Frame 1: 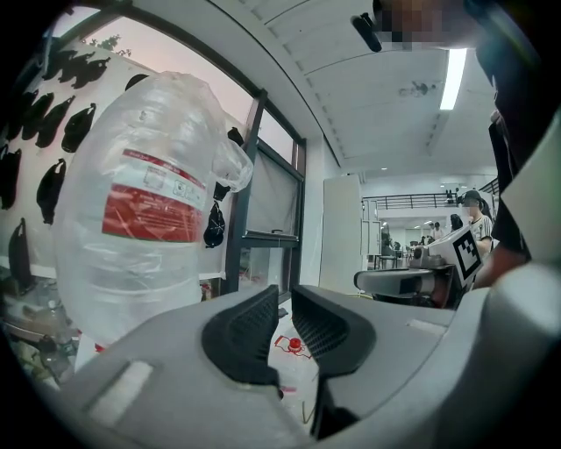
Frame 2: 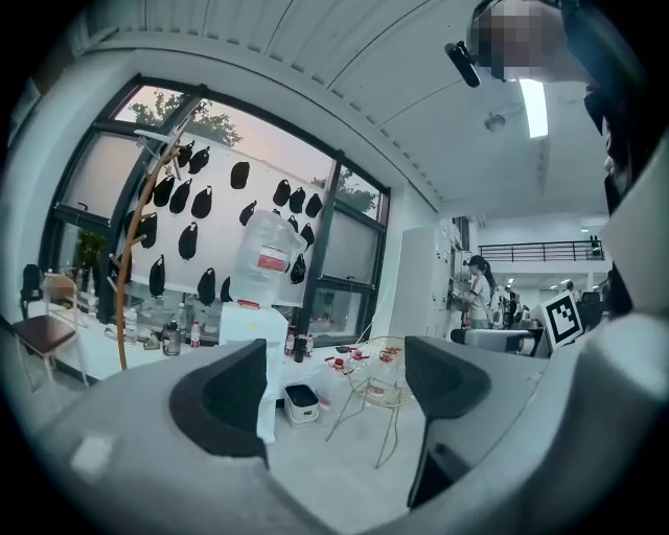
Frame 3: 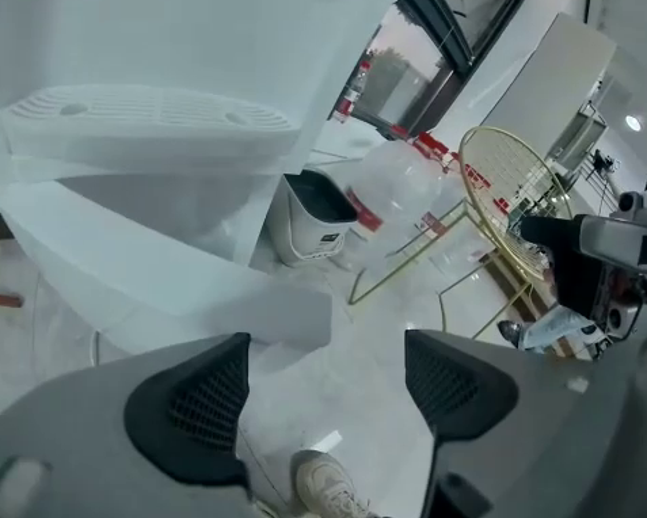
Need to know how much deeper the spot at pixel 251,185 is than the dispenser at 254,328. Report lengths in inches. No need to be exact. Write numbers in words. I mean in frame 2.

Twenty-two inches

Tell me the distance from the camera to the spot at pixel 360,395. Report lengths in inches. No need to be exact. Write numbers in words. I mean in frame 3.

Nineteen inches

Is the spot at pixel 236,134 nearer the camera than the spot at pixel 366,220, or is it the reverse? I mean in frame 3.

The spot at pixel 236,134

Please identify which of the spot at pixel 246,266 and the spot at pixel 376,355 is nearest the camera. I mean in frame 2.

The spot at pixel 246,266

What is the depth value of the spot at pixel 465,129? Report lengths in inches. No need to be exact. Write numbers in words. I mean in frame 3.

Thirty-nine inches

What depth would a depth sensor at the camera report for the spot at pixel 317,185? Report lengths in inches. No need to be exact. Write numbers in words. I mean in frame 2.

Sixty-one inches

